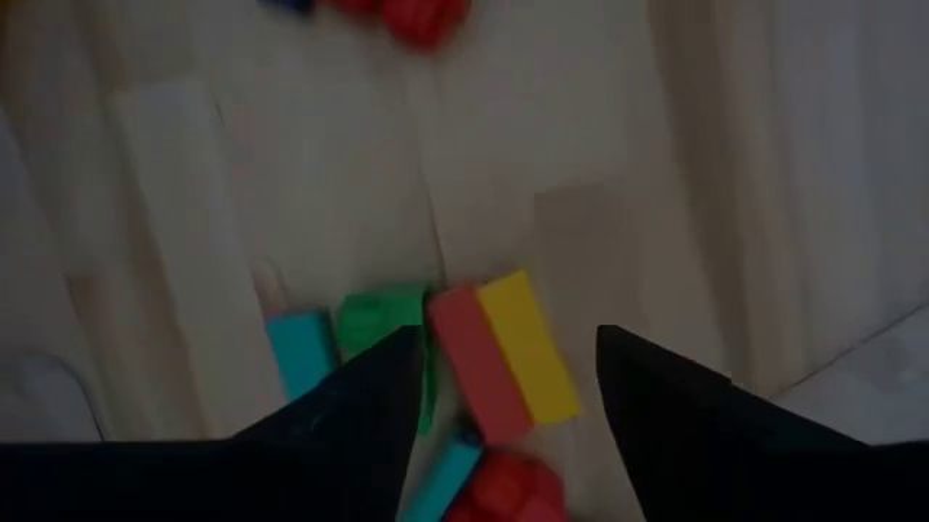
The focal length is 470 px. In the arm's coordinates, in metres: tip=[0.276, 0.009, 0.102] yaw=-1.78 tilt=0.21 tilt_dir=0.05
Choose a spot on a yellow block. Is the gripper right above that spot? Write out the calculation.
Yellow block: at (508, 297)
Going straight down, the gripper lands at: (504, 264)
Offset right in the picture ≈ 0.001 m
Offset up in the picture ≈ -0.013 m
Picture right, in the arm's axes = (cos(yaw), sin(yaw)) = (cos(-1.78), sin(-1.78)) = (-0.208, -0.978)
Picture up, in the arm's axes = (-sin(yaw), cos(yaw)) = (0.978, -0.208)
Move = offset right · picture right + offset up · picture up = 0.001 · (-0.208, -0.978) + (-0.013) · (0.978, -0.208) = (-0.013, 0.002) m
Target = tip + move = (0.276, 0.009) + (-0.013, 0.002) = (0.263, 0.011) m
Length of the move = √((-0.013)² + 0.002²) = 0.013 m
Lined up (within 0.02 m)? 0.013 < 0.02, so yes
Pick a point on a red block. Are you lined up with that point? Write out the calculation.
Red block: at (485, 377)
Going straight down, the gripper lands at: (504, 264)
Offset right in the picture ≈ -0.008 m
Offset up in the picture ≈ -0.052 m
Picture right, in the arm's axes = (cos(yaw), sin(yaw)) = (cos(-1.78), sin(-1.78)) = (-0.208, -0.978)
Picture up, in the arm's axes = (-sin(yaw), cos(yaw)) = (0.978, -0.208)
Move = offset right · picture right + offset up · picture up = -0.008 · (-0.208, -0.978) + (-0.052) · (0.978, -0.208) = (-0.049, 0.019) m
Target = tip + move = (0.276, 0.009) + (-0.049, 0.019) = (0.227, 0.028) m
Length of the move = √((-0.049)² + 0.019²) = 0.053 m
Lined up (within 0.02 m)? 0.053 ≥ 0.02, so no
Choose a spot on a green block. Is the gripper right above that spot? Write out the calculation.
Green block: at (388, 309)
Going straight down, the gripper lands at: (504, 264)
Offset right in the picture ≈ -0.052 m
Offset up in the picture ≈ -0.016 m
Picture right, in the arm's axes = (cos(yaw), sin(yaw)) = (cos(-1.78), sin(-1.78)) = (-0.208, -0.978)
Picture up, in the arm's axes = (-sin(yaw), cos(yaw)) = (0.978, -0.208)
Move = offset right · picture right + offset up · picture up = -0.052 · (-0.208, -0.978) + (-0.016) · (0.978, -0.208) = (-0.005, 0.054) m
Target = tip + move = (0.276, 0.009) + (-0.005, 0.054) = (0.271, 0.063) m
Length of the move = √((-0.005)² + 0.054²) = 0.054 m
Lined up (within 0.02 m)? 0.054 ≥ 0.02, so no
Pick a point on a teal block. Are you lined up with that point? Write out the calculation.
Teal block: at (298, 332)
Going straight down, the gripper lands at: (504, 264)
Offset right in the picture ≈ -0.095 m
Offset up in the picture ≈ -0.030 m
Picture right, in the arm's axes = (cos(yaw), sin(yaw)) = (cos(-1.78), sin(-1.78)) = (-0.208, -0.978)
Picture up, in the arm's axes = (-sin(yaw), cos(yaw)) = (0.978, -0.208)
Move = offset right · picture right + offset up · picture up = -0.095 · (-0.208, -0.978) + (-0.030) · (0.978, -0.208) = (-0.010, 0.099) m
Target = tip + move = (0.276, 0.009) + (-0.010, 0.099) = (0.266, 0.108) m
Length of the move = √((-0.010)² + 0.099²) = 0.100 m
Lined up (within 0.02 m)? 0.100 ≥ 0.02, so no
